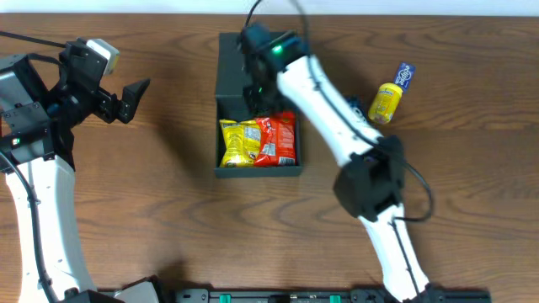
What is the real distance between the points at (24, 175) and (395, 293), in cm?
59.4
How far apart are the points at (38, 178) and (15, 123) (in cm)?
11.0
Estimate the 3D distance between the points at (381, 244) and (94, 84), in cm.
51.7
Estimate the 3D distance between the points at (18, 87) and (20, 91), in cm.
0.5
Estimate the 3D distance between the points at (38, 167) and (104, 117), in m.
0.19
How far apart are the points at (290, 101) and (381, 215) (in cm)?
30.1
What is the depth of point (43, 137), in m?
0.48
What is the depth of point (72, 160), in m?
0.52
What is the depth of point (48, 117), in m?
0.52
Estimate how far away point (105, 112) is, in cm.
62.2
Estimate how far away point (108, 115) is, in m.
0.62
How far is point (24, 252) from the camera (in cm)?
41.3
